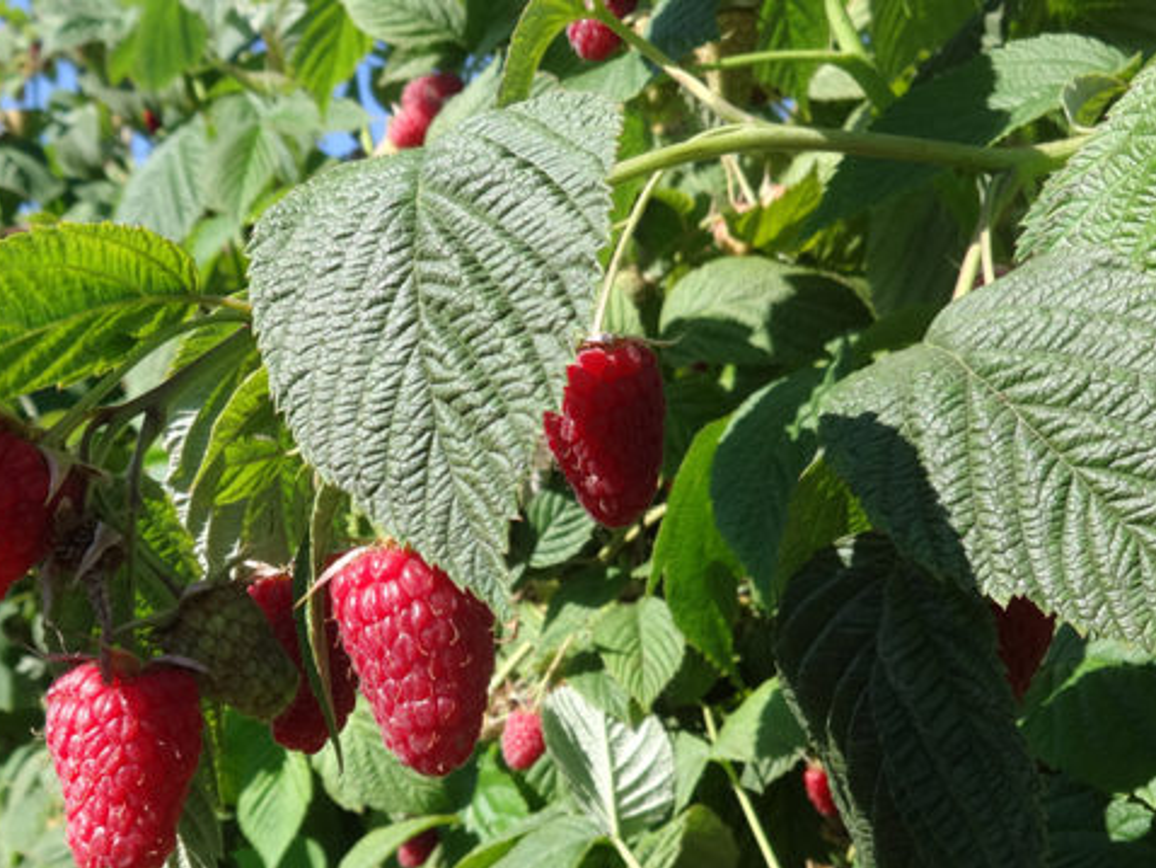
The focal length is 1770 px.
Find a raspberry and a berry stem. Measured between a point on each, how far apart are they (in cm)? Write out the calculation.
Raspberry: at (417, 654), depth ≈ 22.1 cm
Berry stem: at (620, 255), depth ≈ 24.2 cm
Difference across the image ≈ 6.1 cm
Depth difference = 24.2 - 22.1 = 2.1 cm
Straight-line distance = √(difference across the image² + depth difference²) = √(6.1² + 2.1²) = 6.5 cm
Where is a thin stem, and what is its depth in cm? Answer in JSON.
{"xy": [842, 146], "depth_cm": 22.2}
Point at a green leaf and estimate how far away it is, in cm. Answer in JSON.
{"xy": [438, 317], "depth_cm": 17.2}
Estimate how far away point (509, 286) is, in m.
0.172
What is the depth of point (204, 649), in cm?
22.1
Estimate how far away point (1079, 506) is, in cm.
17.3
